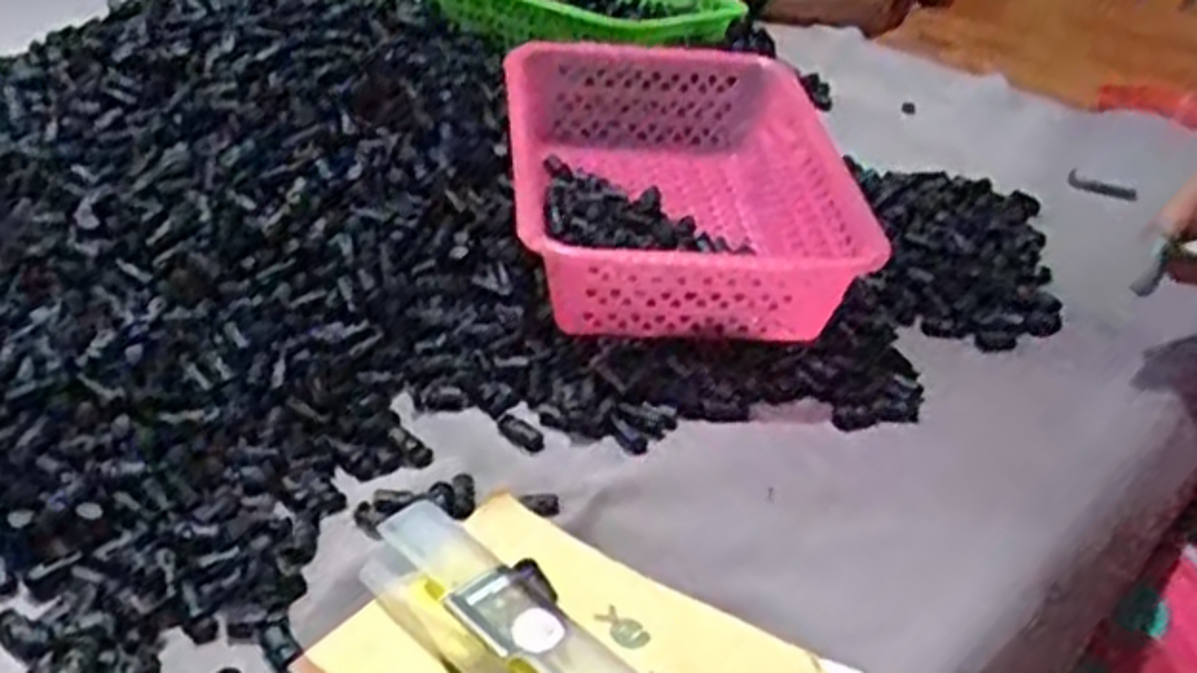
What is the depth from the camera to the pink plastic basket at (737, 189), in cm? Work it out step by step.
Edge pixels: (516, 230), (883, 230)
Physical span across the line of sight ≈ 24.3 cm
Span in pixels = 883 - 516 = 367 px
Focal length ≈ 1180 px
Depth = focal length × physical span / span in pixels = 1180 × 24.3 / 367 = 78.1 cm
